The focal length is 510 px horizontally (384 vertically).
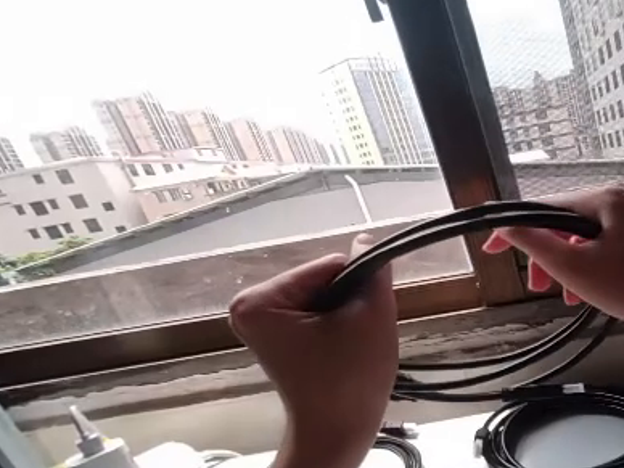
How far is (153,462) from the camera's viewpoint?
0.562 meters

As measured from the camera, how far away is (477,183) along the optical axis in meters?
0.481

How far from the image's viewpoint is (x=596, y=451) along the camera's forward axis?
362 mm

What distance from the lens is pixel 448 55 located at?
0.474 meters

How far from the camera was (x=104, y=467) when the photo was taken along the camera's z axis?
1.654ft

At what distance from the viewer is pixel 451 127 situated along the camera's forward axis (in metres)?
0.481
